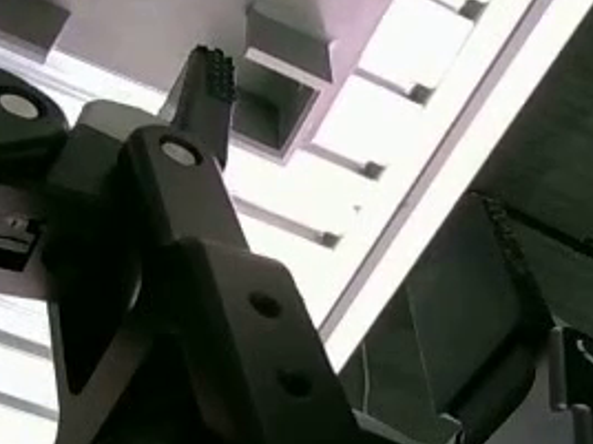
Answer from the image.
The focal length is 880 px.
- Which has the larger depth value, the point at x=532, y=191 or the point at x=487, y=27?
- The point at x=532, y=191
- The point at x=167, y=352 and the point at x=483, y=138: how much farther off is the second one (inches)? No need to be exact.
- 11in
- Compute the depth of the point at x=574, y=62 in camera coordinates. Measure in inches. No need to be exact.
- 50in
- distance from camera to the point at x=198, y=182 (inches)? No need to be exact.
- 4in
